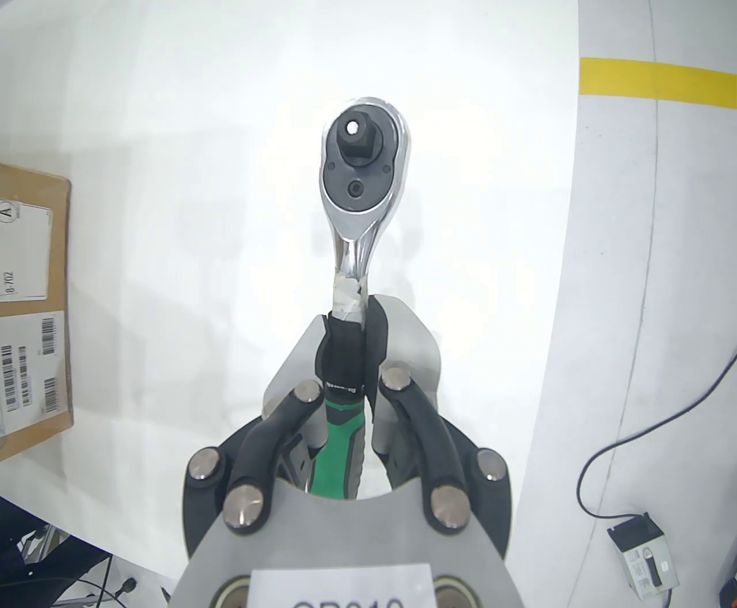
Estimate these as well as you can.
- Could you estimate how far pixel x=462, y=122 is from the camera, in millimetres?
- about 156 mm
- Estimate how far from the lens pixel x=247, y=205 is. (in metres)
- about 0.189 m
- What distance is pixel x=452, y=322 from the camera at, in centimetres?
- about 17.4 cm
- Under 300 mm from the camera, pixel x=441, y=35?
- yes
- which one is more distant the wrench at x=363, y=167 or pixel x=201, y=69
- pixel x=201, y=69
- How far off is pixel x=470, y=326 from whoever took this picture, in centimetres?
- about 17.2 cm
